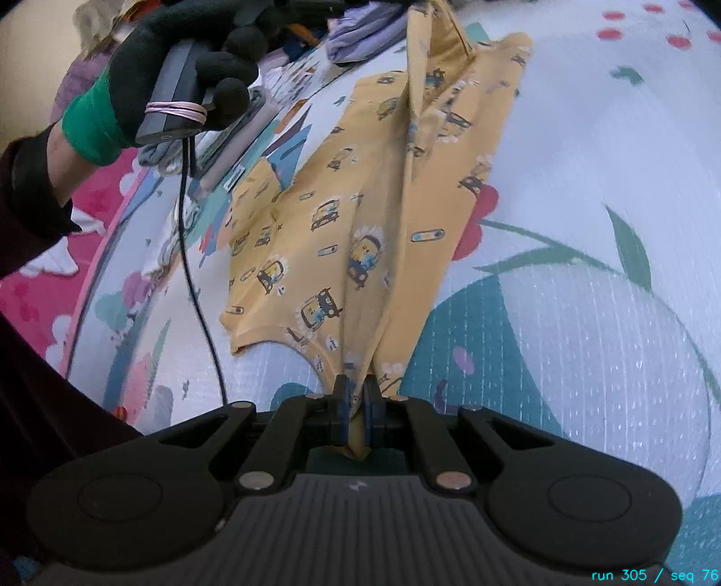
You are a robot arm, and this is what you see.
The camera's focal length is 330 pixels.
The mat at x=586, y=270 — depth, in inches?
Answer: 4.7 inches
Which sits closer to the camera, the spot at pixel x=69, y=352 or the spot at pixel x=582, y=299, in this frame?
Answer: The spot at pixel x=582, y=299
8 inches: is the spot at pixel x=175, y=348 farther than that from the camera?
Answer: Yep
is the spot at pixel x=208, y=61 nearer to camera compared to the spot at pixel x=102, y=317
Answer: Yep
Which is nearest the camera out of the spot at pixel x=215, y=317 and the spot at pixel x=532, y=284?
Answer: The spot at pixel x=532, y=284
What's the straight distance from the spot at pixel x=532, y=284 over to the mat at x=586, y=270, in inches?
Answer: 1.0 inches
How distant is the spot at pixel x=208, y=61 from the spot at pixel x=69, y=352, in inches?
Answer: 34.7 inches
